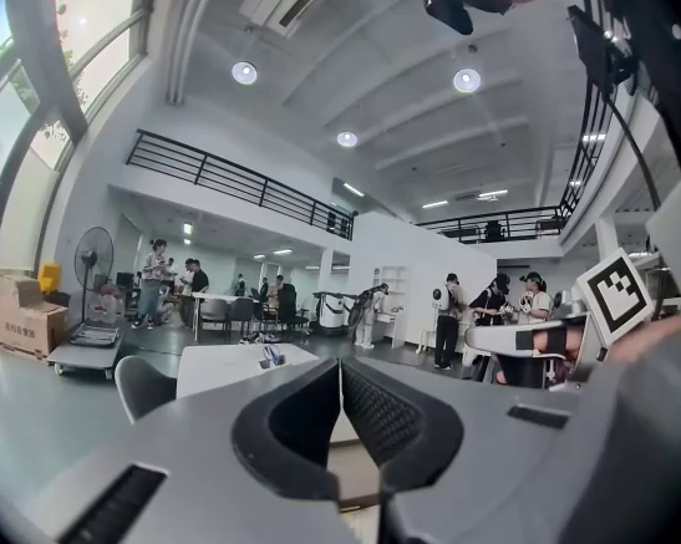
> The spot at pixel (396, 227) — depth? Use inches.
185.0
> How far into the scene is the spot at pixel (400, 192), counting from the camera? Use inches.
314.9
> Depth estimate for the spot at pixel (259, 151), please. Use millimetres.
3991
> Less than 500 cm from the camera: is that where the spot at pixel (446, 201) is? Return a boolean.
False
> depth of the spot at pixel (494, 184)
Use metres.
6.041
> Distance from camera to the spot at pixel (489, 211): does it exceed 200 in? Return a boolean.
True
